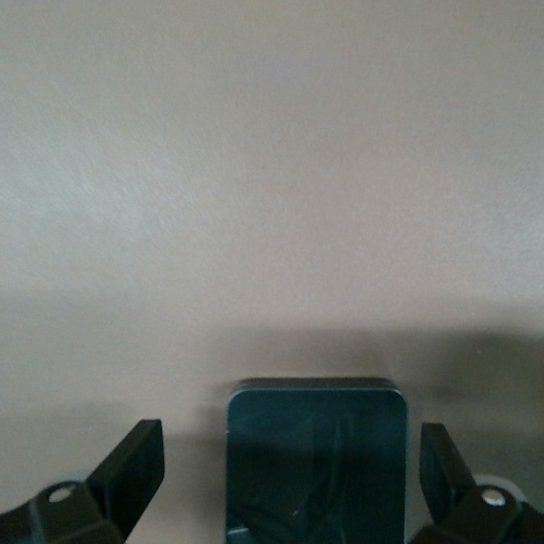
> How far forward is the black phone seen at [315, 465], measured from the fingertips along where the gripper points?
0.9 cm
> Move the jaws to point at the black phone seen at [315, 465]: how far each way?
Right 0.7 cm; down 1.8 cm
